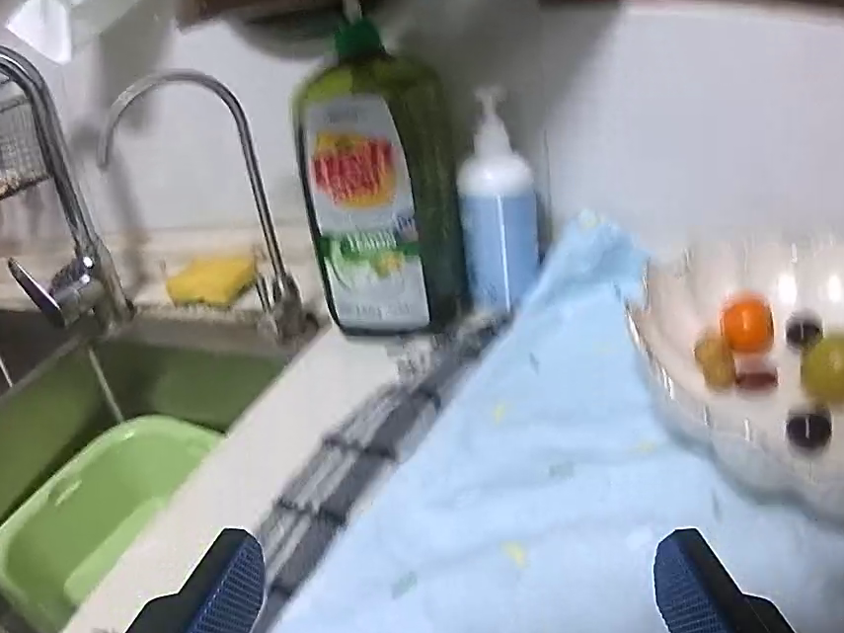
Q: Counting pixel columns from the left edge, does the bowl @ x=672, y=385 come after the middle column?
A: Yes.
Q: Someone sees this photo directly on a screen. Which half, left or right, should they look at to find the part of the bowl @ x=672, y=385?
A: Right.
